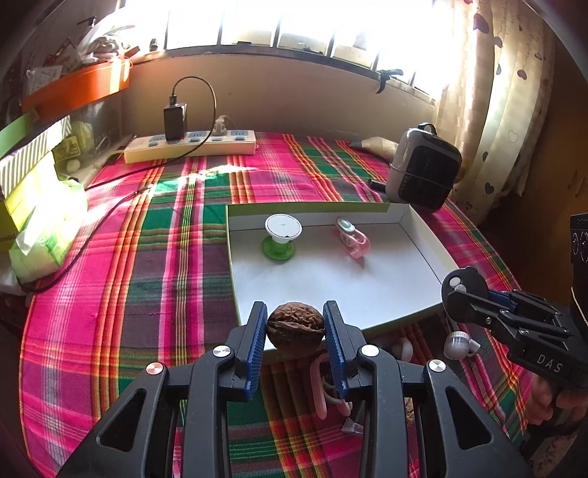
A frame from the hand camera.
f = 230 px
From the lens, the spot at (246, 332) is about 9.2 centimeters away.
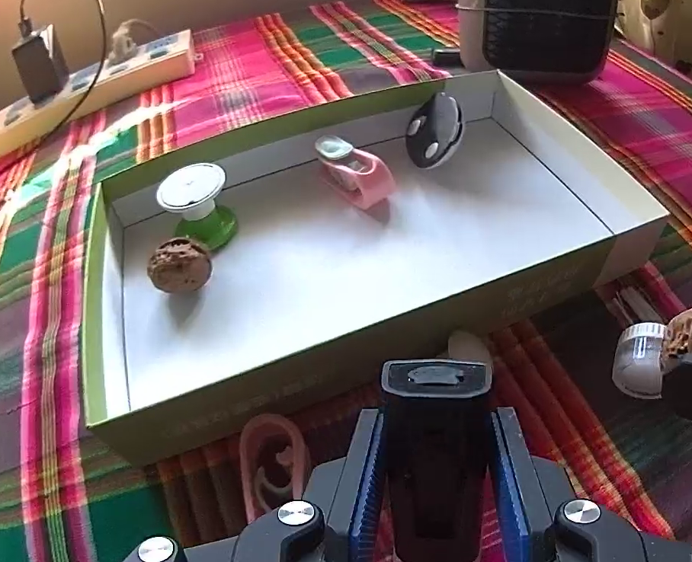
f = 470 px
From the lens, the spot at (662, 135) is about 27.1 centimeters away.
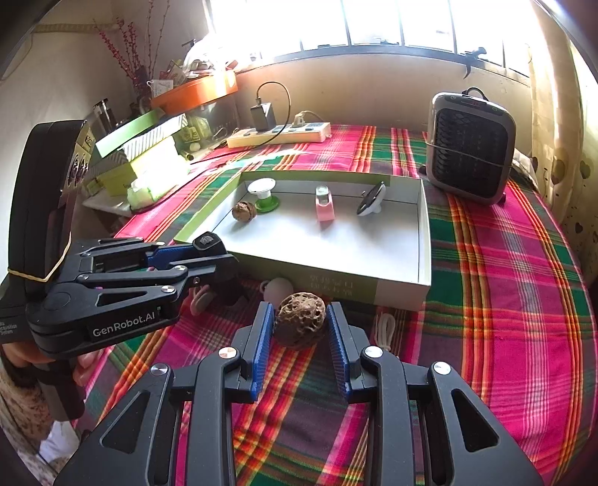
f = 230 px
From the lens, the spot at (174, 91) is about 46.2 centimeters away.
